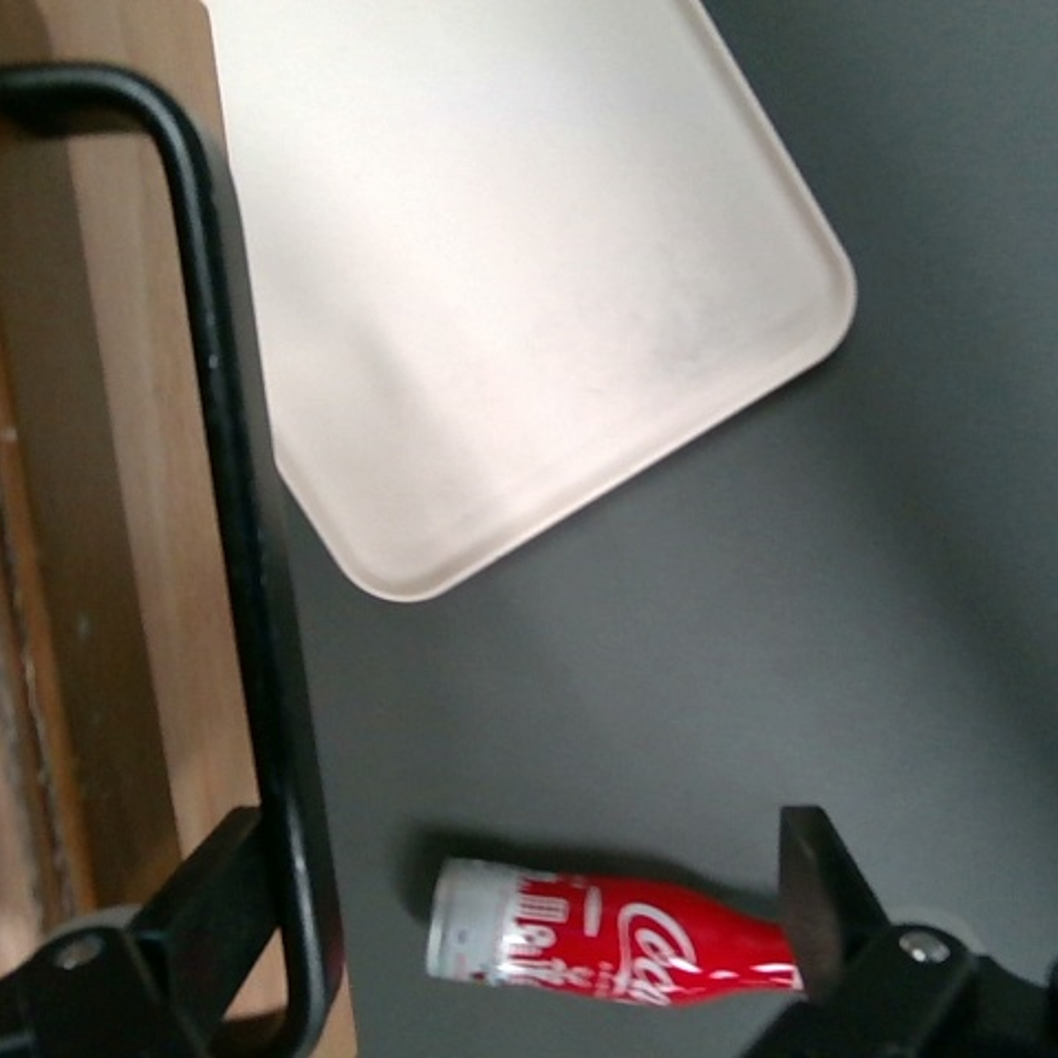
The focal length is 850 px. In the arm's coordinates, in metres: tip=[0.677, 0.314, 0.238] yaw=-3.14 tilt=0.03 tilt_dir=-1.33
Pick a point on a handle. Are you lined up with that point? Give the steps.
Handle: pixel (236, 508)
Where the gripper would land: (560, 585)
Offset right in the image ≈ -0.039 m
Offset up in the image ≈ 0.060 m
Image right, in the arm's axes = (cos(yaw), sin(yaw)) = (cos(-3.14), sin(-3.14)) = (-1.000, -0.002)
Image up, in the arm's axes = (-sin(yaw), cos(yaw)) = (0.002, -1.000)
Move = offset right × image right + offset up × image up = -0.039 × (-1.000, -0.002) + 0.060 × (0.002, -1.000) = (0.039, -0.060) m
Goal = tip + move = (0.677, 0.314) + (0.039, -0.060) = (0.716, 0.254) m
Length of the move = √(0.039² + (-0.060)²) = 0.072 m
Lined up (within 0.02 m)? 0.072 ≥ 0.02, so no
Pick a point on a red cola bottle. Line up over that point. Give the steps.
Red cola bottle: pixel (609, 937)
Where the gripper would land: (560, 585)
Offset right in the image ≈ 0.021 m
Offset up in the image ≈ -0.153 m
Image right, in the arm's axes = (cos(yaw), sin(yaw)) = (cos(-3.14), sin(-3.14)) = (-1.000, -0.002)
Image up, in the arm's axes = (-sin(yaw), cos(yaw)) = (0.002, -1.000)
Move = offset right × image right + offset up × image up = 0.021 × (-1.000, -0.002) + (-0.153) × (0.002, -1.000) = (-0.021, 0.153) m
Goal = tip + move = (0.677, 0.314) + (-0.021, 0.153) = (0.656, 0.467) m
Length of the move = √((-0.021)² + 0.153²) = 0.154 m
Lined up to begin with (within 0.02 m)? 0.154 ≥ 0.02, so no
